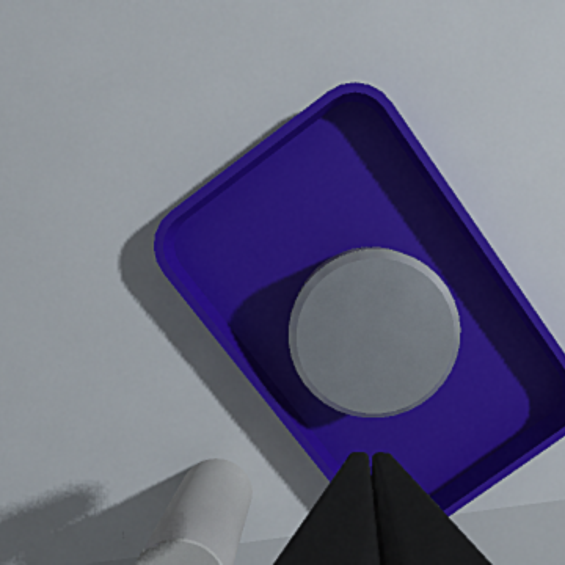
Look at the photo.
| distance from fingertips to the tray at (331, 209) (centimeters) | 14.1 |
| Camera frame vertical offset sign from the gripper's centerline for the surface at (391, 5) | up |
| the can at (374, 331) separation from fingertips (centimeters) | 7.9 |
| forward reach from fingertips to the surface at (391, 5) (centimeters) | 11.0 |
